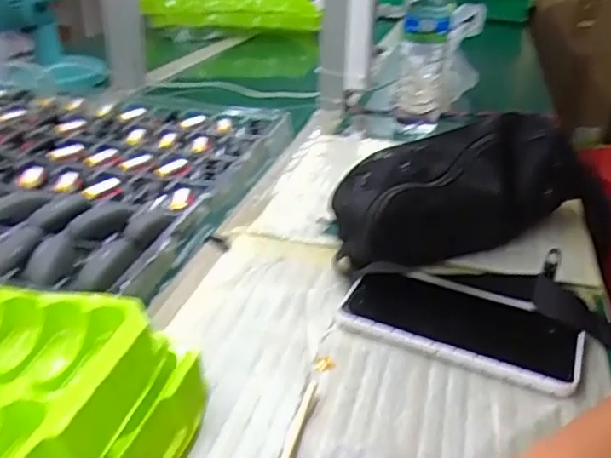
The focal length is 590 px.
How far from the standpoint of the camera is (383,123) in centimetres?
81.2

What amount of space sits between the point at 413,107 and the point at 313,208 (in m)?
0.278

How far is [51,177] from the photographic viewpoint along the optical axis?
0.608 m

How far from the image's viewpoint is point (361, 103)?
0.886 meters

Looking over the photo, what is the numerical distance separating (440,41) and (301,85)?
0.276 meters

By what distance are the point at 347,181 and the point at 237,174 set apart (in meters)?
0.132

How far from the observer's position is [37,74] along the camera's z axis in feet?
2.875

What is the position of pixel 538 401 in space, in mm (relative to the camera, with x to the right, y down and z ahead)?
(148, 110, 373)

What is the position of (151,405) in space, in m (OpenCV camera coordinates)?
(-0.084, 0.097, 0.320)

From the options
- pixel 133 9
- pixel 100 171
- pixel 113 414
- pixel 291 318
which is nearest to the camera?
pixel 113 414

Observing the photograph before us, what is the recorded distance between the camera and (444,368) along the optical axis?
396 mm

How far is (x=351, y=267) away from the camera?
1.575 feet

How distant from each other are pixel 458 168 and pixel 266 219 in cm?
18.6

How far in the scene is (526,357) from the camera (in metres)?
0.387

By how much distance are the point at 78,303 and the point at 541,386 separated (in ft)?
0.974

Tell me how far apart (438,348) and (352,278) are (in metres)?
0.103

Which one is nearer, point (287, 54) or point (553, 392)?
point (553, 392)

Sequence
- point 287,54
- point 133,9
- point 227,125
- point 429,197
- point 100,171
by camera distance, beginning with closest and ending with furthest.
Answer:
point 429,197 < point 100,171 < point 227,125 < point 133,9 < point 287,54

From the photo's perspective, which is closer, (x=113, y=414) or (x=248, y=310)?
(x=113, y=414)

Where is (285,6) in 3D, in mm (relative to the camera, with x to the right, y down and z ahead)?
(-47, -509, 1338)

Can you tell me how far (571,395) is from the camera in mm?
373

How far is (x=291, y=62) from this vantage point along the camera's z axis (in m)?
1.381

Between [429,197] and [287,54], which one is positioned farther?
[287,54]
